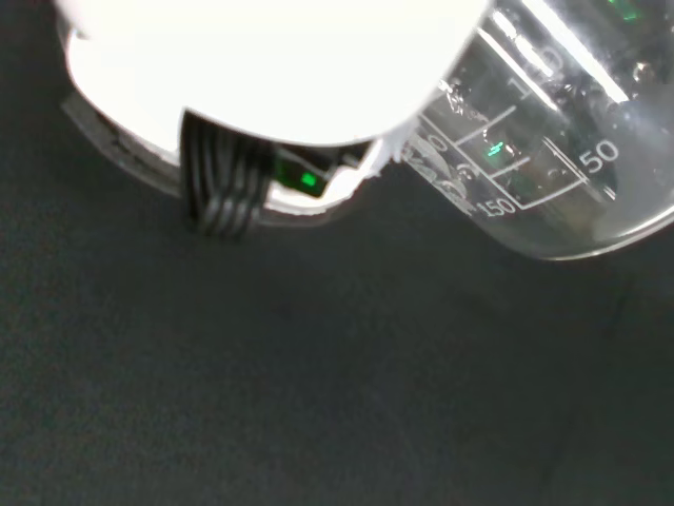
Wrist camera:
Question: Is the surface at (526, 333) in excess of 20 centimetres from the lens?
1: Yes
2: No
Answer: 1

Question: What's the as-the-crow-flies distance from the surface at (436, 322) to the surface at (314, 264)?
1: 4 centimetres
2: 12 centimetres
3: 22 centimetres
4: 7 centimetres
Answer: 4

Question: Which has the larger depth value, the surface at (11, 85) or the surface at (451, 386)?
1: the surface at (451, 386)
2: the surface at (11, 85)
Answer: 1

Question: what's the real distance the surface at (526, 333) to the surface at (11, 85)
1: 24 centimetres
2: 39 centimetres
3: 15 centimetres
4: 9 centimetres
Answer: 1

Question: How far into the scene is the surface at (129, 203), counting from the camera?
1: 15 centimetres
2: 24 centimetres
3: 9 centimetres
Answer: 2

